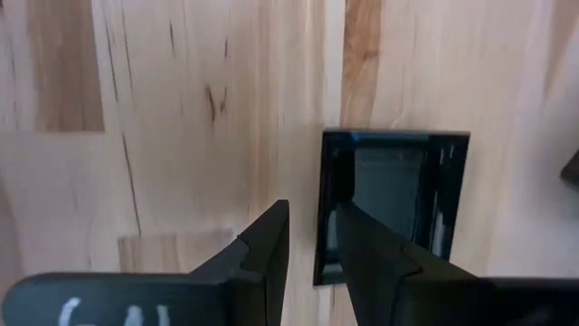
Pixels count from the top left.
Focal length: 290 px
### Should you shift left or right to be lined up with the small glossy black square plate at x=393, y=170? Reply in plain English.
The side of the gripper that the small glossy black square plate at x=393, y=170 is on is the right.

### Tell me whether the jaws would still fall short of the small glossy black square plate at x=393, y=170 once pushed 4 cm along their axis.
No

